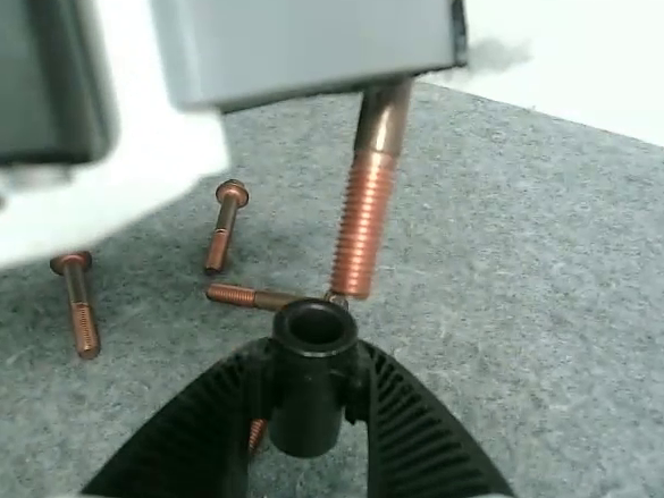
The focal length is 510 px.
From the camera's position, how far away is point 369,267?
0.331 feet

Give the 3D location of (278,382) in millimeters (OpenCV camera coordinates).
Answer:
(-12, 31, 116)

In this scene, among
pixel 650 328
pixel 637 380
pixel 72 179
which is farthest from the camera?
pixel 650 328

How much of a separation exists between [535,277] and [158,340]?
0.651 ft

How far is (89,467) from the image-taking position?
0.654 feet

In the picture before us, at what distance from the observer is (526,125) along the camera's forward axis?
41.3 cm

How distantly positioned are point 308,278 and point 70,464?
13.7cm

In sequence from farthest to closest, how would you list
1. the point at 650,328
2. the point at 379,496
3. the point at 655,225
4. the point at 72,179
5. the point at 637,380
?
the point at 655,225, the point at 650,328, the point at 637,380, the point at 379,496, the point at 72,179

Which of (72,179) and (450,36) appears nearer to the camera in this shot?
(72,179)

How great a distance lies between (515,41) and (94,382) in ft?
1.286

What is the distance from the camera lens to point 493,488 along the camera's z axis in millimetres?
80

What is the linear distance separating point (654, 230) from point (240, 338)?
25.1 centimetres

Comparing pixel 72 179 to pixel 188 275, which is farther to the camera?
pixel 188 275

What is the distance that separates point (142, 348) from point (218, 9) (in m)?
0.215

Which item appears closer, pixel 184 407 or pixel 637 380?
pixel 184 407

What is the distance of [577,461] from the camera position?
0.198 m

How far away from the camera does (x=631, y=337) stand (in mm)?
245

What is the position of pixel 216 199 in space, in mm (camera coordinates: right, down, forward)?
(-76, -33, 339)

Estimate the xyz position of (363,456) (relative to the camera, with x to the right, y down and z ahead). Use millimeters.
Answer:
(13, 82, 201)

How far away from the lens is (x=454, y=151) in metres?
0.385

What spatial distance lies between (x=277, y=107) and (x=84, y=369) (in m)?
0.283

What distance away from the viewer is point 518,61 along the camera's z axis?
427 millimetres

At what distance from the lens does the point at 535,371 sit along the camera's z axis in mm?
231
